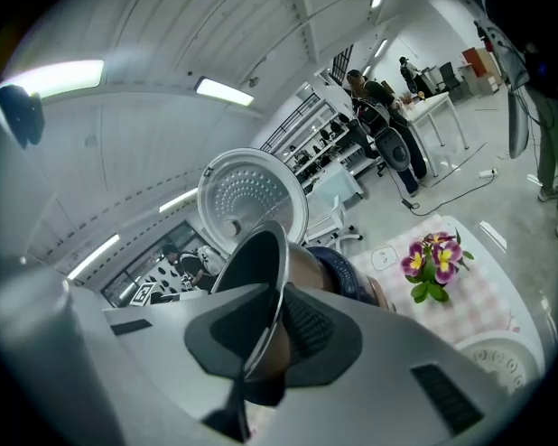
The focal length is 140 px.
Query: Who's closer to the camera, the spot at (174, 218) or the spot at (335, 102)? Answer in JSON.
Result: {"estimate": "spot at (335, 102)"}
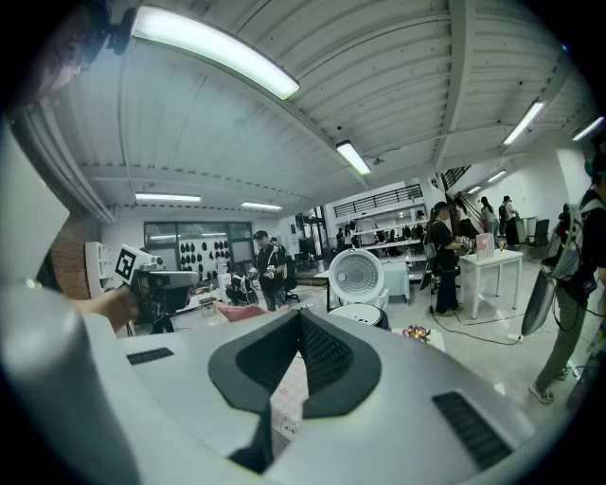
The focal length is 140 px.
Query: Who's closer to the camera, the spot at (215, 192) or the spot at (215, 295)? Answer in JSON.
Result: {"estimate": "spot at (215, 192)"}
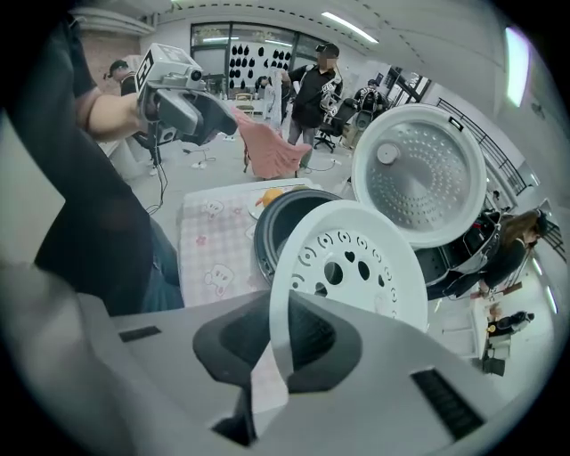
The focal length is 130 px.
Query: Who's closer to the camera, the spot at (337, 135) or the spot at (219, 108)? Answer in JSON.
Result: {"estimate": "spot at (219, 108)"}
